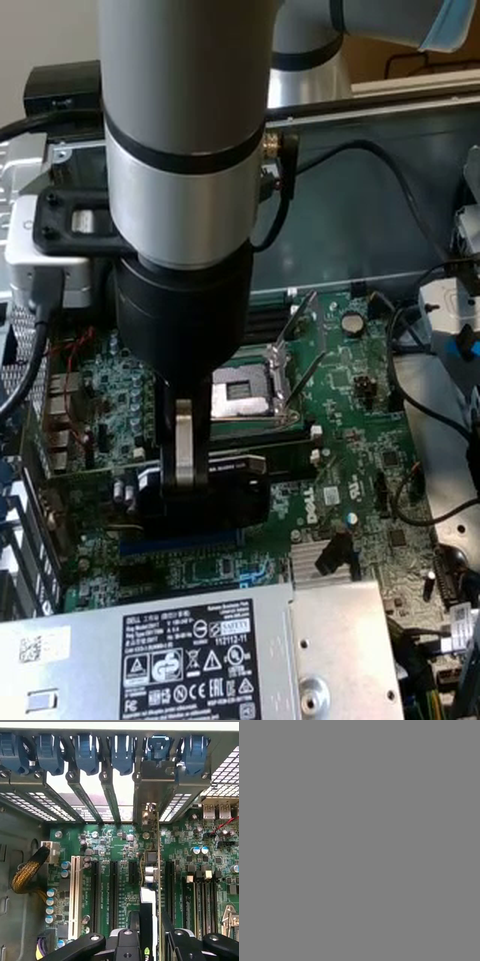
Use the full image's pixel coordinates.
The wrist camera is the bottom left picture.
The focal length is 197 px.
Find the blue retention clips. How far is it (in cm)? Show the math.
Position in the image: (123, 751)
Opposite edges: (111, 755), (132, 754)
Size in the image = √((132 - 111)² + (755 - 754)²) = 21 px
Physical size ≈ 1.1 cm
Depth = focal length · physical size / size in the image = 197 · 1.1 / 21 = 10.3 cm
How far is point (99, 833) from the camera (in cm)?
22.7
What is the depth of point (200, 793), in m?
0.133
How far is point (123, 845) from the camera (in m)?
0.226
